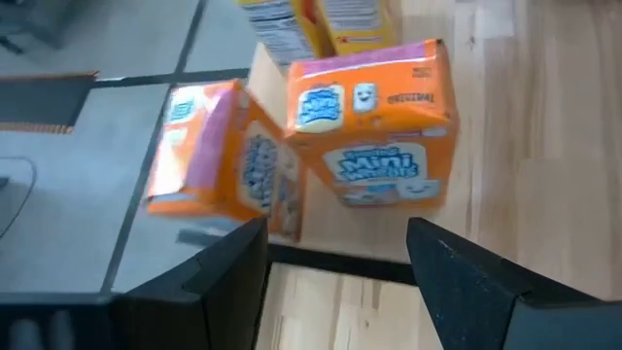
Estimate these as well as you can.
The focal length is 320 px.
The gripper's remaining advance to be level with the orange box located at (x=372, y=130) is 34 mm.
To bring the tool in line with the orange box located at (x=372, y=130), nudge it right.
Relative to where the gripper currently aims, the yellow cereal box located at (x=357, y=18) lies 18 mm to the right and 83 mm up.
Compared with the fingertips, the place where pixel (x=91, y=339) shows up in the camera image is lower.
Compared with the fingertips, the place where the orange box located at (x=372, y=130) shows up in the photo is higher.
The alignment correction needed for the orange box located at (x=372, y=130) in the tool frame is 15 mm to the right and 29 mm up.
